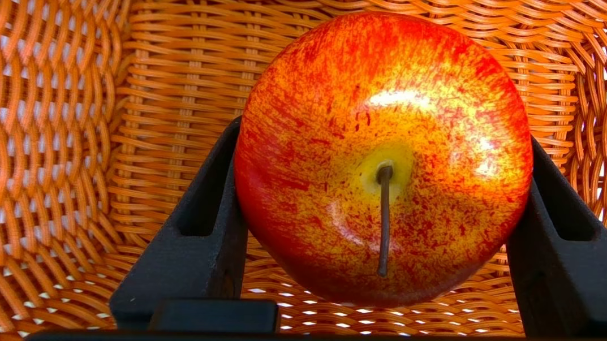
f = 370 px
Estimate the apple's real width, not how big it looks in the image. 6.7 centimetres
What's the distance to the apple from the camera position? 7.4 centimetres
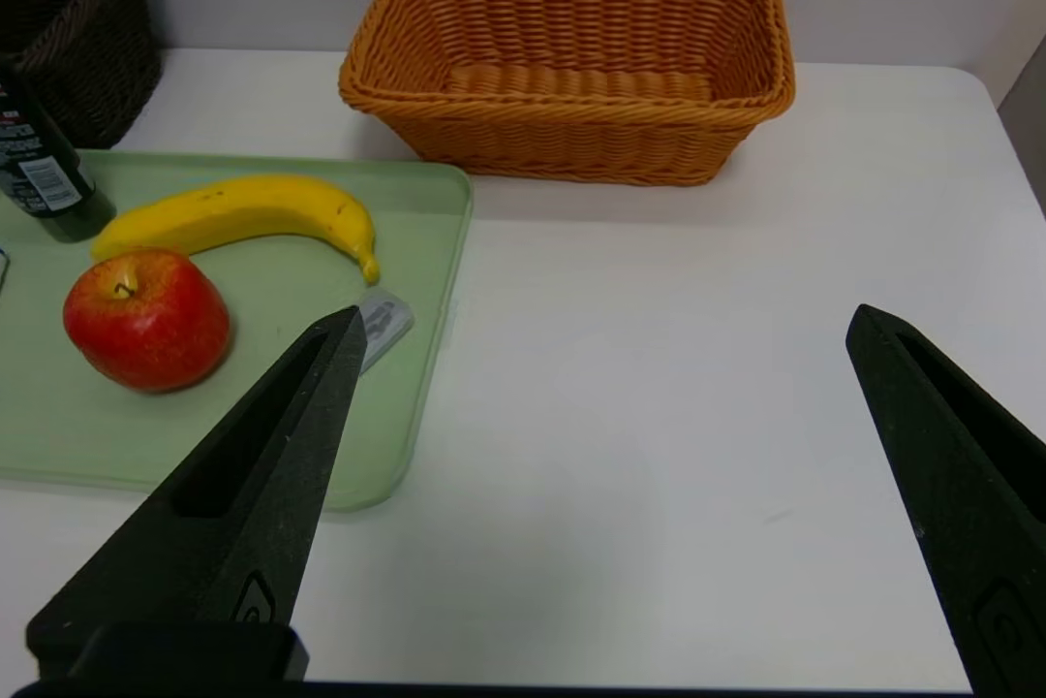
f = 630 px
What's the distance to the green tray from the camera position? 36.9 centimetres
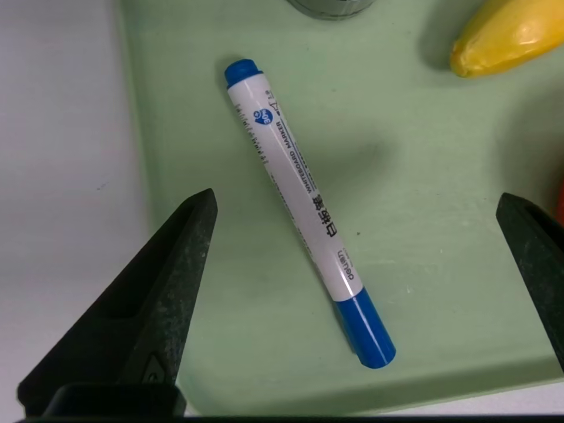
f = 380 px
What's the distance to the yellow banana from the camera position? 14.1 centimetres
